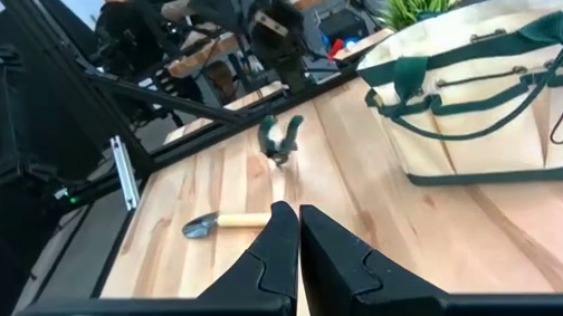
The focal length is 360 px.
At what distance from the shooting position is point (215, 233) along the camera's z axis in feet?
1.613

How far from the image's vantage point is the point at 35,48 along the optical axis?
617mm

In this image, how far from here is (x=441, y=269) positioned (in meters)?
0.309

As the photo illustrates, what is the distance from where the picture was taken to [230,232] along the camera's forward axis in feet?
1.571

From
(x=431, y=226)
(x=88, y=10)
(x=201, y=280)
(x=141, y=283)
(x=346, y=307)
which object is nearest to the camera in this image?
(x=346, y=307)

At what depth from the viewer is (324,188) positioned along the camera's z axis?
468 mm

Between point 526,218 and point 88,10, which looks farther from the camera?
point 88,10

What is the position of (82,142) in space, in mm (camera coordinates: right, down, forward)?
(-2004, -157, 3571)

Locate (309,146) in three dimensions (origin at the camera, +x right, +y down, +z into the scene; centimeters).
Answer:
(4.4, -1.7, 56.5)

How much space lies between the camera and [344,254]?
0.239ft

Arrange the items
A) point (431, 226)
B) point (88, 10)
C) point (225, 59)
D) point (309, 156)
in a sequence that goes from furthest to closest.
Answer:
point (88, 10), point (225, 59), point (309, 156), point (431, 226)

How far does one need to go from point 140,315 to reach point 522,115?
1.092 feet

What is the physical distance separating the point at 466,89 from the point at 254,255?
28.0 centimetres

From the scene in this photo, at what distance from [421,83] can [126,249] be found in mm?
487

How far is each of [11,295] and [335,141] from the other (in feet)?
8.590

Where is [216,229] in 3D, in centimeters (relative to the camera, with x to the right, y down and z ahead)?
(-9.1, 9.9, 50.0)

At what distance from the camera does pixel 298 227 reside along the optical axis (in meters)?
0.089

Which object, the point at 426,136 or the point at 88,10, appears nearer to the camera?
the point at 426,136

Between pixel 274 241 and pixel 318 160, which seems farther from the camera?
pixel 318 160

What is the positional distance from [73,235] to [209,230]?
2.734 meters

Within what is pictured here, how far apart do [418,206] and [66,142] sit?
3.689m

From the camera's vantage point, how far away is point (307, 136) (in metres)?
0.591

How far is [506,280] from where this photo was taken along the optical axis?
0.279 m
